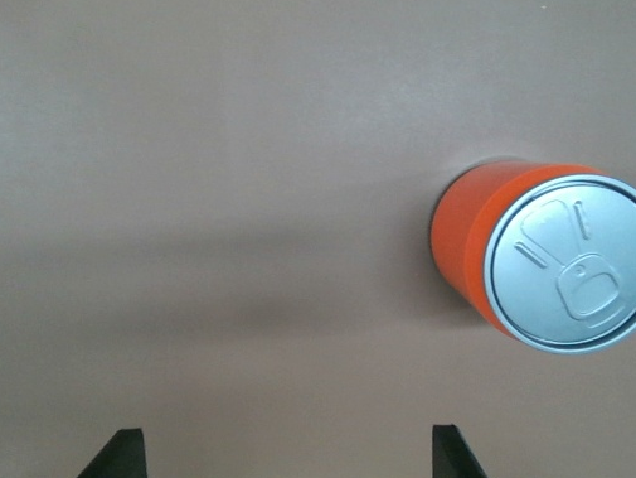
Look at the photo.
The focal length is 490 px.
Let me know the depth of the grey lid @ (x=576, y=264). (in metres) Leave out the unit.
0.429
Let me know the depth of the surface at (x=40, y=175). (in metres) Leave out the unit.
0.644
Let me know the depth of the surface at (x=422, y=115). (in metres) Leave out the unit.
0.613
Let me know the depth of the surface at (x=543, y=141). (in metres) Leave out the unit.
0.612
